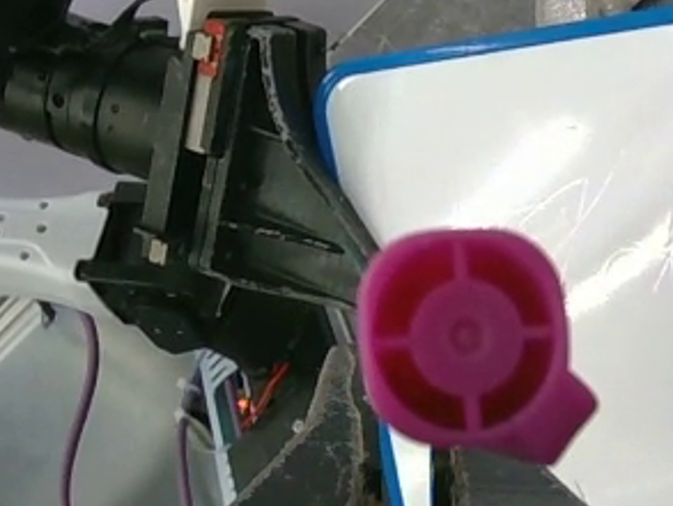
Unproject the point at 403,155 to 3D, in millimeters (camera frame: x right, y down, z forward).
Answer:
(25, -36, 335)

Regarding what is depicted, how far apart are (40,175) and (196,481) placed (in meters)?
0.37

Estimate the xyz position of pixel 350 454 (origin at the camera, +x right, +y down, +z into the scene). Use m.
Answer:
(0.002, 0.022, 0.097)

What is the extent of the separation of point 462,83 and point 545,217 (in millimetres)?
56

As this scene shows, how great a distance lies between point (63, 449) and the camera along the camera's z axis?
29.77 inches

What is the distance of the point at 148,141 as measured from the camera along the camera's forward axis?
1.162 ft

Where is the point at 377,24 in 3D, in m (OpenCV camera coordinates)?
(0.034, -0.185, 0.729)

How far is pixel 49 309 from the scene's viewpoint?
34.76 inches

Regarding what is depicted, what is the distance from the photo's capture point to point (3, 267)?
1.710 feet

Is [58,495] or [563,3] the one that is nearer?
[563,3]

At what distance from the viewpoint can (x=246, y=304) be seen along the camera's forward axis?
55.4 centimetres

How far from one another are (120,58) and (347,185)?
0.10 meters

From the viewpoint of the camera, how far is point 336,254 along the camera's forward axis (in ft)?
1.15

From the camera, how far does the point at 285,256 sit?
357 millimetres

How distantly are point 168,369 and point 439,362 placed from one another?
0.64m

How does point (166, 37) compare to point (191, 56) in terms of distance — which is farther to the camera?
point (166, 37)

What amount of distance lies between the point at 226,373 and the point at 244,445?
7.0cm

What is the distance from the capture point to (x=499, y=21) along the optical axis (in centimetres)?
62.1

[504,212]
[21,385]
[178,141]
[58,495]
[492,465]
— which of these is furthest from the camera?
[21,385]

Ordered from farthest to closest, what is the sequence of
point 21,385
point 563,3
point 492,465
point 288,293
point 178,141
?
point 21,385
point 563,3
point 288,293
point 178,141
point 492,465

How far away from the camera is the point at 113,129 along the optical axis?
0.36m

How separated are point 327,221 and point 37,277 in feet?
0.77

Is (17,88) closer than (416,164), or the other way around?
(416,164)
